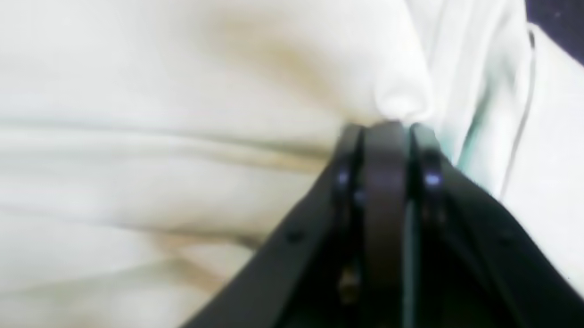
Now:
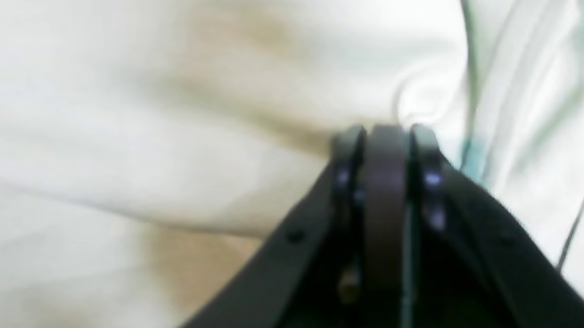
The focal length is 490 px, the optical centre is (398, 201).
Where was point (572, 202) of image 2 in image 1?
hidden
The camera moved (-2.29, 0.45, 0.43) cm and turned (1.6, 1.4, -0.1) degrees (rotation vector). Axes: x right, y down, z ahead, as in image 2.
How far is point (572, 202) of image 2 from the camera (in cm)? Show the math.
In image 1: hidden, so can't triangulate
Estimated depth: about 11.5 cm
